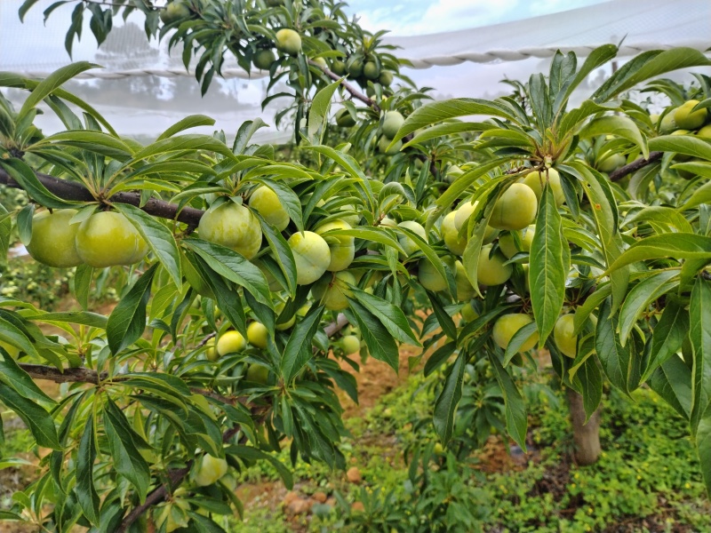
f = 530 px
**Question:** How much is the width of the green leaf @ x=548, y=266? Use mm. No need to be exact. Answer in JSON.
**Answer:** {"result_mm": 27}

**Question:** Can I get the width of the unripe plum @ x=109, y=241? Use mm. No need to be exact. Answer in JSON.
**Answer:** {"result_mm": 52}

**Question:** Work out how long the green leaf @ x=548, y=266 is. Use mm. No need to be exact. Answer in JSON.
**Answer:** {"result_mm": 107}

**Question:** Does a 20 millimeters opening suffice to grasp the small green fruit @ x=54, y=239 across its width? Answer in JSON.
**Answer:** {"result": false}

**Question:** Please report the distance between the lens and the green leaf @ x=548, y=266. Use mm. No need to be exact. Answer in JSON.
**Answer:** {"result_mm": 362}

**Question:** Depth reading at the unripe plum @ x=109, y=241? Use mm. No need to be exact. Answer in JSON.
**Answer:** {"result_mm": 386}

